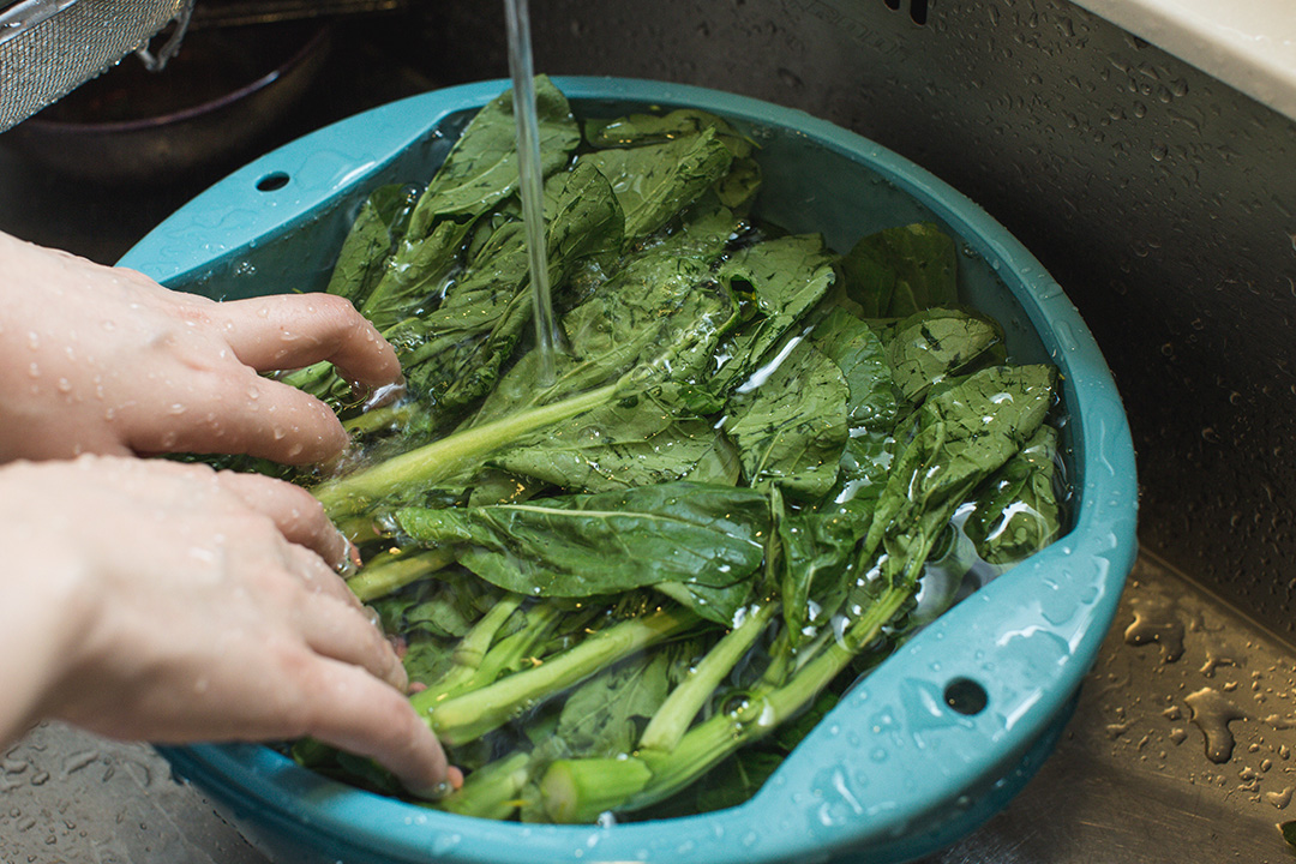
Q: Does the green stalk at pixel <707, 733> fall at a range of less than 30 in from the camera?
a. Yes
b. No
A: a.
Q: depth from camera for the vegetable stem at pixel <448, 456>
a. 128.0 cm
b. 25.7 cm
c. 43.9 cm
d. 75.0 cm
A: c.
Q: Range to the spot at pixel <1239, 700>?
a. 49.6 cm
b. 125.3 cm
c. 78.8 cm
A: a.
